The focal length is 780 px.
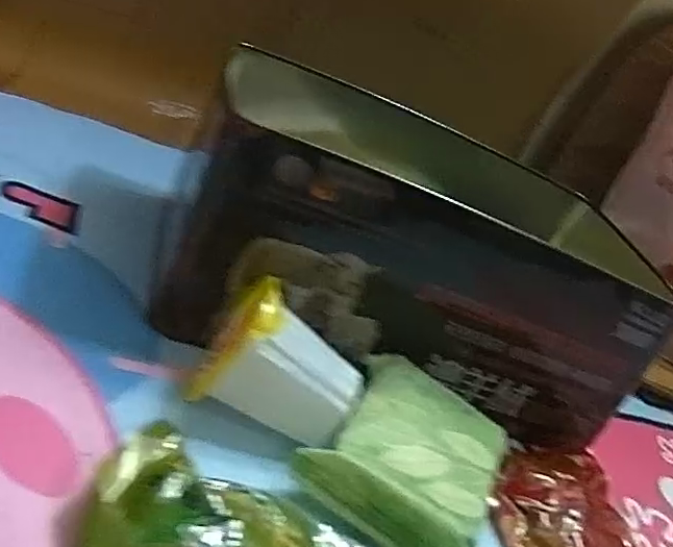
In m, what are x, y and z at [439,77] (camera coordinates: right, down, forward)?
(0.064, -0.127, 0.486)

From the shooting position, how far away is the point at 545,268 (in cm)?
28.0

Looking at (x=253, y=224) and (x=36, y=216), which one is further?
(x=36, y=216)

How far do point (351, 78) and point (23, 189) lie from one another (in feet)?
0.76

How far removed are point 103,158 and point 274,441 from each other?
0.20 m

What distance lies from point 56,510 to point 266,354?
77 mm

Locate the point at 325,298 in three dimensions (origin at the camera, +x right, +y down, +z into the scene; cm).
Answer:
(-0.4, 0.9, 27.5)

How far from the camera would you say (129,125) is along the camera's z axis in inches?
17.18

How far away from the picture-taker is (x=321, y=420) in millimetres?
243

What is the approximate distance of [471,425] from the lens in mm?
270

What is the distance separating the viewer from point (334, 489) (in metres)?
0.23

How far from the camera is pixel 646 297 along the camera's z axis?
29.3 centimetres

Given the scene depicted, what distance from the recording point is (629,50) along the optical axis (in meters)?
0.49

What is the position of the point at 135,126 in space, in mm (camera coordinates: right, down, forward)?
(-116, -89, 440)

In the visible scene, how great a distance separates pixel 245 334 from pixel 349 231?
0.06m

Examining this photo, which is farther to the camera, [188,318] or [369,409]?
[188,318]

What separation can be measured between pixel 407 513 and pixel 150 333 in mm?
111

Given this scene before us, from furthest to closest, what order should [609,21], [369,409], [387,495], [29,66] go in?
[609,21]
[29,66]
[369,409]
[387,495]

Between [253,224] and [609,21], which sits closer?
[253,224]

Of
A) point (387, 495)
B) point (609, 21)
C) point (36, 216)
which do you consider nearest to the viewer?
point (387, 495)

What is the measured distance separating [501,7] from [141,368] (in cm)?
32.8

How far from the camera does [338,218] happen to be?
0.854 feet

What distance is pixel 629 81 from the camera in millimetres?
498
